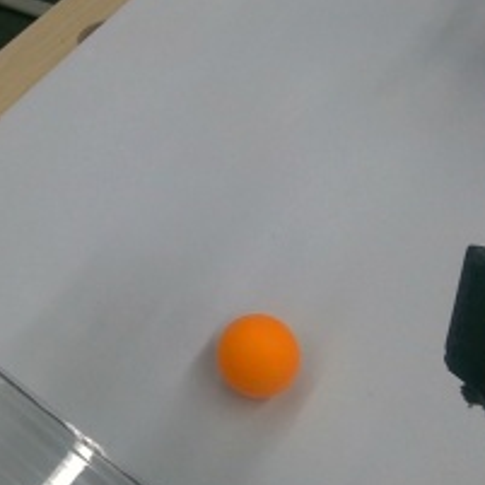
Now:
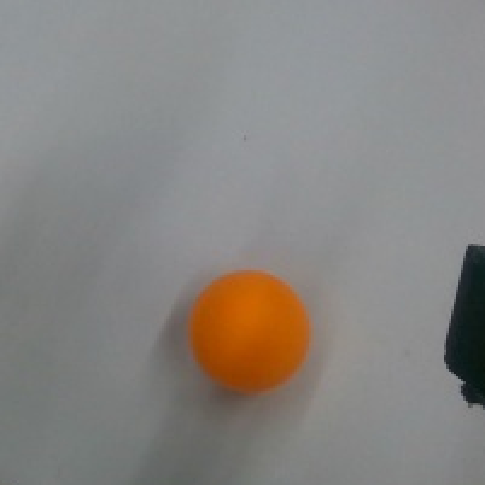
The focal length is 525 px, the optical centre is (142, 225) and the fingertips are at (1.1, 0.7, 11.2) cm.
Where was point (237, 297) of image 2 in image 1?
[248, 329]
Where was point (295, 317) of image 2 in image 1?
[289, 346]
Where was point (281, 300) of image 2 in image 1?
[280, 333]
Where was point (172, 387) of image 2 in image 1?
[199, 395]
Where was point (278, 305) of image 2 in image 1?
[278, 336]
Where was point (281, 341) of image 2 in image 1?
[277, 359]
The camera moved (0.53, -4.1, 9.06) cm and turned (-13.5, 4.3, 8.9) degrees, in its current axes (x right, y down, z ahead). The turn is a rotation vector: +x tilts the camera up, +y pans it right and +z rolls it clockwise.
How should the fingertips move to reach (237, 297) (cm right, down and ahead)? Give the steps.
In image 1: (248, 329)
Lens distortion: small
With the camera's turn undone = (248, 329) rotated by (13.5, -4.3, -8.9) degrees = (211, 190)
Disparity in y = 190 - 297 = -107 px
Pixels from centre = 190 - 225 = -35 px
Depth = (focal length * move down - pixels from centre * move ahead) / disparity = (525 * (-4.1) - (-35) * 9.06) / (-107) = (-2152.5 - (-317.1)) / (-107) = -1835.4 / (-107) = 17.2 cm
Right of the camera = (x - centre x) * depth / focal length = (237 - 142) * 17.2 / 525 = 3.1 cm
Down from the camera = (y - centre y) * depth / focal length = (297 - 225) * 17.2 / 525 = 2.4 cm
Offset = (right, down, depth) - fingertips = (3.1, 2.4, 17.2) - (1.1, 0.7, 11.2) = (2.0, 1.7, 6.0) cm
Would the fingertips close on that exact spot? no
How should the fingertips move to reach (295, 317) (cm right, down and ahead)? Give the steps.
In image 1: (289, 346)
Lens distortion: small
With the camera's turn undone = (289, 346) rotated by (13.5, -4.3, -8.9) degrees = (252, 200)
Disparity in y = 200 - 317 = -117 px
Pixels from centre = 200 - 225 = -25 px
Depth = (focal length * move down - pixels from centre * move ahead) / disparity = (525 * (-4.1) - (-25) * 9.06) / (-117) = (-2152.5 - (-226.5)) / (-117) = -1926 / (-117) = 16.5 cm
Right of the camera = (x - centre x) * depth / focal length = (295 - 142) * 16.5 / 525 = 4.8 cm
Down from the camera = (y - centre y) * depth / focal length = (317 - 225) * 16.5 / 525 = 2.9 cm
Offset = (right, down, depth) - fingertips = (4.8, 2.9, 16.5) - (1.1, 0.7, 11.2) = (3.7, 2.2, 5.3) cm
Would the fingertips close on that exact spot? no
